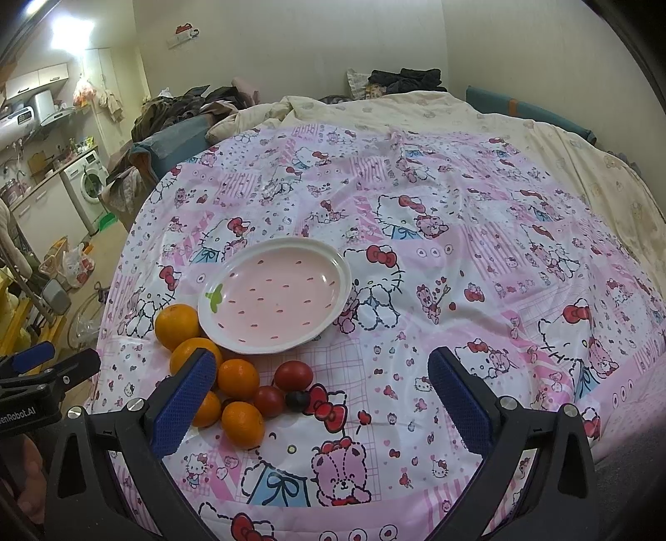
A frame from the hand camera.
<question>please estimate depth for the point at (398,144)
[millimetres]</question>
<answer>560 mm</answer>
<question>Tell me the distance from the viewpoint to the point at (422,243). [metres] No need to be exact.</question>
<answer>0.36 m</answer>
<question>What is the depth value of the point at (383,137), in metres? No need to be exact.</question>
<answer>0.73 m</answer>
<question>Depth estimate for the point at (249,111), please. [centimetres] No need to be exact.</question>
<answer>86 cm</answer>
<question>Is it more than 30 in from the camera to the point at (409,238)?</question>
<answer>no</answer>
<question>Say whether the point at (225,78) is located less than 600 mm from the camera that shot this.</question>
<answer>no</answer>
